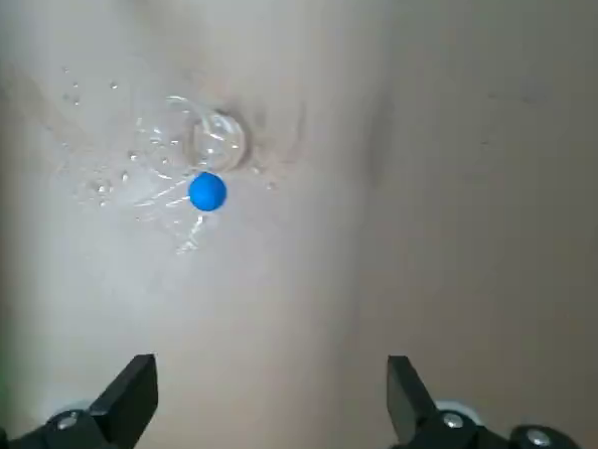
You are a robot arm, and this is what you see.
Q1. Estimate depth: the spot at pixel <326, 52>. [centimetres] Answer in JSON.
A1. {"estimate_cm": 49.9}

Q2. Estimate depth: the spot at pixel <252, 115>. [centimetres] Answer in JSON.
A2. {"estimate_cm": 53.1}

Q3. Estimate depth: the spot at pixel <253, 116>. [centimetres] Answer in JSON.
A3. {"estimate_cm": 53.1}

Q4. Estimate depth: the spot at pixel <112, 80>. [centimetres] Answer in JSON.
A4. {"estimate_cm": 57.1}

Q5. Estimate depth: the spot at pixel <135, 102>. [centimetres] Answer in JSON.
A5. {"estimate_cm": 56.7}

